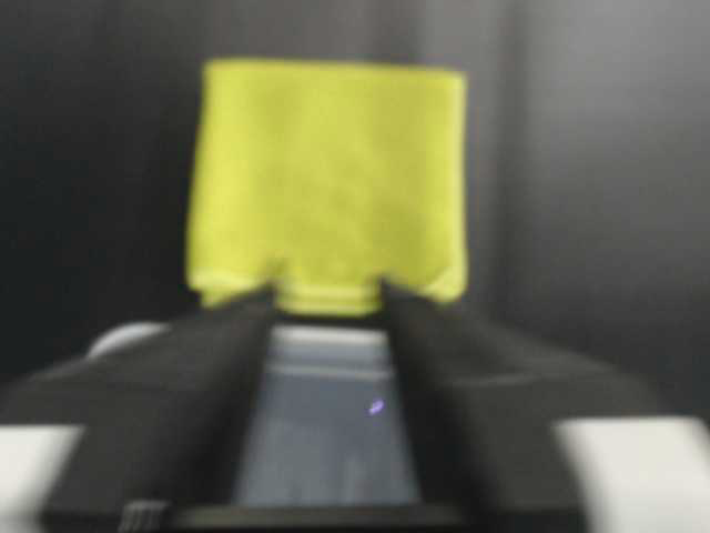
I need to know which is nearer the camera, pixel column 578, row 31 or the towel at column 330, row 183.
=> towel at column 330, row 183
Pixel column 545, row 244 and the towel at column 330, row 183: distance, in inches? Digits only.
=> 5.6
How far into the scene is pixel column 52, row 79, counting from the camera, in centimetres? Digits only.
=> 44.9
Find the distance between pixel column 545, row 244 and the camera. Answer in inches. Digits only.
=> 17.3
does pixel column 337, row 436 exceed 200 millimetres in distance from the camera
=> Yes
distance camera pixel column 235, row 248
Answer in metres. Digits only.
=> 0.385
